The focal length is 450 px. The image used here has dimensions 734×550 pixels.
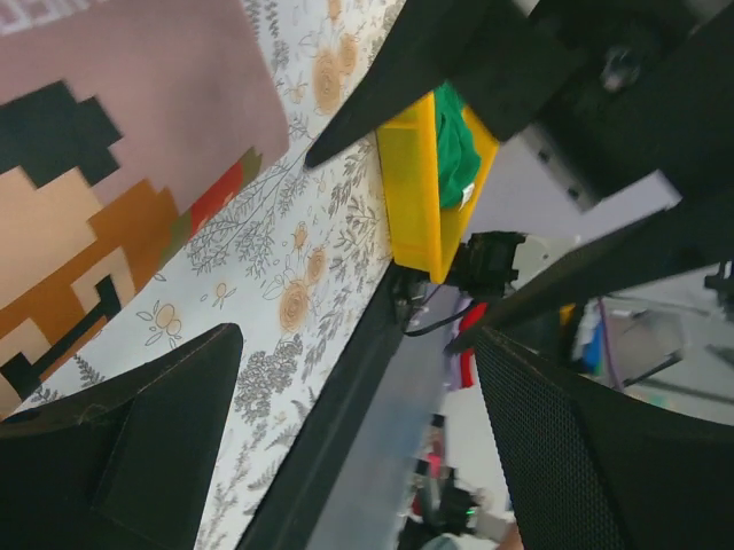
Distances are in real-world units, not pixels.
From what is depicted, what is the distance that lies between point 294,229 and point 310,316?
81 millimetres

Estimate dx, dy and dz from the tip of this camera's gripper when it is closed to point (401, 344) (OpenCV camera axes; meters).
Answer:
(0.064, 0.074, 0.488)

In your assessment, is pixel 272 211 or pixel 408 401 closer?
pixel 272 211

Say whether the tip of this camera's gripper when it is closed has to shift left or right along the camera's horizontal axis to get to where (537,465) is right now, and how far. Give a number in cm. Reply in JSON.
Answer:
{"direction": "right", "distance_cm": 4.0}

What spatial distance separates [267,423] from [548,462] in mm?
286

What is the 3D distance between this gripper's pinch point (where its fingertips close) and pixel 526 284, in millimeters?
69

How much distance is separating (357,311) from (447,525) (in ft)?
2.898

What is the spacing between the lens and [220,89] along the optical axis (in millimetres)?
196

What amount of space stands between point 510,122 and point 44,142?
0.536 ft

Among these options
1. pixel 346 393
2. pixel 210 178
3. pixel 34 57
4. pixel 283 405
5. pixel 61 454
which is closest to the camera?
pixel 61 454

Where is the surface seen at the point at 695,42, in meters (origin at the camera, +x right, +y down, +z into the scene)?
(0.096, -0.067, 0.127)

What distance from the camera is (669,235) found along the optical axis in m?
0.131

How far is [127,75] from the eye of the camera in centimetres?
15.5

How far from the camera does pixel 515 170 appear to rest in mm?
801

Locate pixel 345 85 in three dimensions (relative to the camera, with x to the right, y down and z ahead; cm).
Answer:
(-1.0, -15.9, 36.8)

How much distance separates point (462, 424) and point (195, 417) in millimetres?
1154

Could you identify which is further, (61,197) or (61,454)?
(61,197)

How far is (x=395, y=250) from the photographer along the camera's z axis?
0.526m

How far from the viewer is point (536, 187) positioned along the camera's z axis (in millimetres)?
804

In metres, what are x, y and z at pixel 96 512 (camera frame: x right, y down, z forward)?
(-0.042, 0.037, 0.071)

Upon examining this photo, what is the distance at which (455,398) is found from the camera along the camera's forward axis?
3.712 feet

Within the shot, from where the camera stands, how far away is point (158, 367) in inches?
4.00

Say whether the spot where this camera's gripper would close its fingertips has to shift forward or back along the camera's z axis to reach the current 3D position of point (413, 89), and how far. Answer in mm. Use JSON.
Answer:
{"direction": "forward", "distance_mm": 19}

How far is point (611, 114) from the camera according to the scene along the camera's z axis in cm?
15.7

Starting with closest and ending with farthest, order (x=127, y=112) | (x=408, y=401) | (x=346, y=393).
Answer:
(x=127, y=112)
(x=346, y=393)
(x=408, y=401)

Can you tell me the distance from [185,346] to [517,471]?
0.090 metres

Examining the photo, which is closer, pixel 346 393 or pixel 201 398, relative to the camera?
pixel 201 398
